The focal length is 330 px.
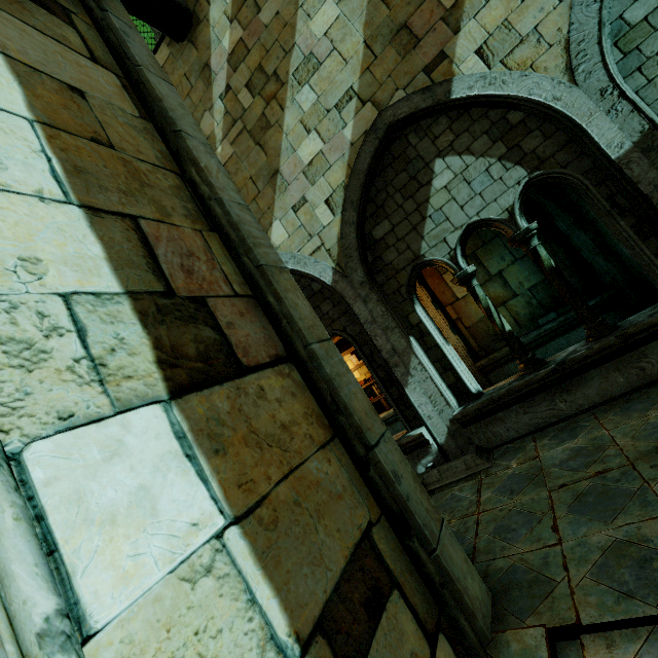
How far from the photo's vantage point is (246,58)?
22.0 feet

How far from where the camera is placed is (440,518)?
2.77 meters

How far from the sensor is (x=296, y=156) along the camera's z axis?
6.41 m

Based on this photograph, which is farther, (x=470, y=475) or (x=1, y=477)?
(x=470, y=475)

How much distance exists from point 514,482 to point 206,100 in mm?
9172

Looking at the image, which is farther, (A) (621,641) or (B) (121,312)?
(A) (621,641)

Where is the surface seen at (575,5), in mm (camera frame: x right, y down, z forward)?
(3198, -4200, 4273)

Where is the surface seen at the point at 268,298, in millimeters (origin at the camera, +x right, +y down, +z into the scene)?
(-503, -254, 2754)

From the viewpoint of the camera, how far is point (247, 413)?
2.04 meters

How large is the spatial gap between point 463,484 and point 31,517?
4.85 metres

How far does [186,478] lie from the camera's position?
5.08 ft

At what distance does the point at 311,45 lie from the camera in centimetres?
605

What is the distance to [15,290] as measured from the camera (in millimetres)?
1455

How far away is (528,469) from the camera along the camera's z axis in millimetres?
4109

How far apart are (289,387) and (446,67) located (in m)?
5.58

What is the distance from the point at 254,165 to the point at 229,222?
4635 millimetres

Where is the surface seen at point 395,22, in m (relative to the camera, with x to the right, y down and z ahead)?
(1.08, -4.99, 5.35)

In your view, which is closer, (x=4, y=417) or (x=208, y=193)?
(x=4, y=417)

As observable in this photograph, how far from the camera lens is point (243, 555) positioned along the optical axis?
154 cm

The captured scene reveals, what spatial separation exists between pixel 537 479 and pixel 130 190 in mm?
4965

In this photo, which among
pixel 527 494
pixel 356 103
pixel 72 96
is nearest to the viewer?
pixel 72 96

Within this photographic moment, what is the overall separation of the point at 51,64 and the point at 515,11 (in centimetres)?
572

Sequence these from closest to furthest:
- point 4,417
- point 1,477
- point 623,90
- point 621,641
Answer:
point 1,477 → point 4,417 → point 621,641 → point 623,90
